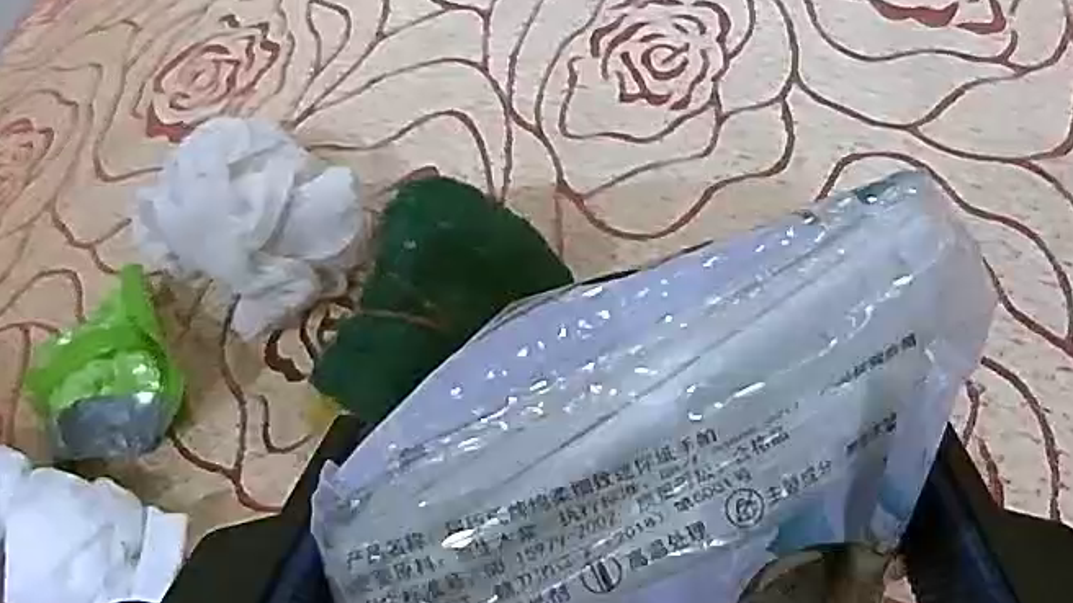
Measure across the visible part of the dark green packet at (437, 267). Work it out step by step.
Physical size ≈ 5.4 cm
Edges: (316, 356), (513, 213)
Size in pixels = √((513 - 316)² + (356 - 213)²) = 243 px
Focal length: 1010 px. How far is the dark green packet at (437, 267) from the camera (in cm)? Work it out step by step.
Depth = focal length · physical size / size in pixels = 1010 · 5.4 / 243 = 22.4 cm
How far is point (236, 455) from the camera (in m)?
0.232
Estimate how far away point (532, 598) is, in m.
0.087
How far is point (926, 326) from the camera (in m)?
0.097
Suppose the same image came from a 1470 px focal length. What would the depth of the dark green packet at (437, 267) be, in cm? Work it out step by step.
Depth = focal length · physical size / size in pixels = 1470 · 5.4 / 243 = 32.7 cm
